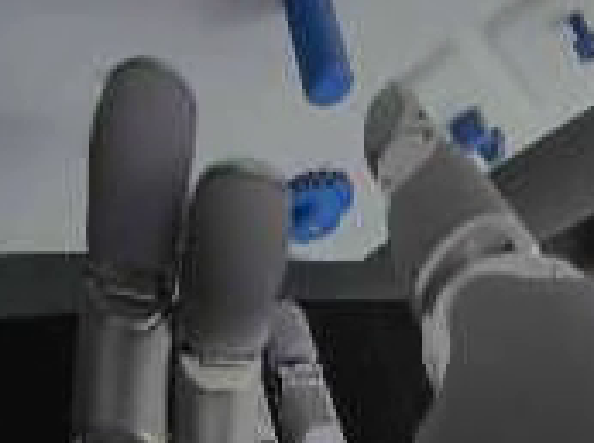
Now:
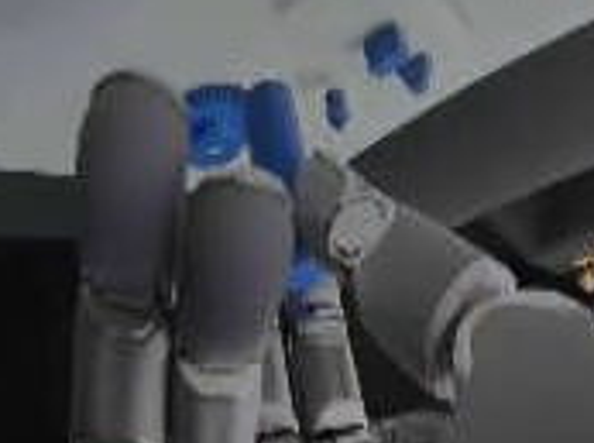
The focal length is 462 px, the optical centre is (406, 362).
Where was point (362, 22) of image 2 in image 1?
[450, 109]
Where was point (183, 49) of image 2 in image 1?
[295, 145]
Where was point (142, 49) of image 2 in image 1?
[259, 147]
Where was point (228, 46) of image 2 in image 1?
[333, 139]
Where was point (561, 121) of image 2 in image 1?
out of view
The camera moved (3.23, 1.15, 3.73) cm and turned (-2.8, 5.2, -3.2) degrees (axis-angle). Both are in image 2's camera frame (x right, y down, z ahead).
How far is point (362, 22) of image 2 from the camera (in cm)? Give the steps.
Same point in image 1: (450, 109)
Lens distortion: too large to triangulate
Depth ≈ 22.0 cm
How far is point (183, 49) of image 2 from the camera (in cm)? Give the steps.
Same point in image 1: (295, 145)
Lens distortion: too large to triangulate
Depth ≈ 19.1 cm
